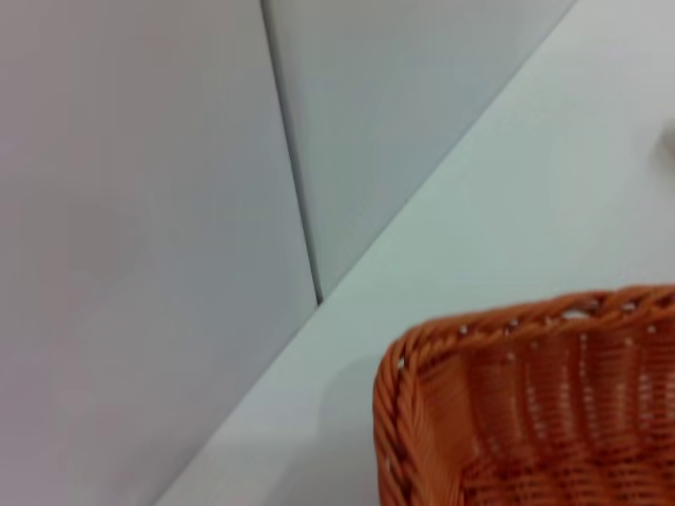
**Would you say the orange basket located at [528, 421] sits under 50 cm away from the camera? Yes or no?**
yes

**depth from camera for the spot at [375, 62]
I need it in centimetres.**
29.3 cm

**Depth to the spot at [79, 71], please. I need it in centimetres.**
16.9 cm

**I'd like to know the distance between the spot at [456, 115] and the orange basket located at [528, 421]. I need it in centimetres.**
19.9 cm

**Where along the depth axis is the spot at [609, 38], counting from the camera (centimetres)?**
48.7 cm

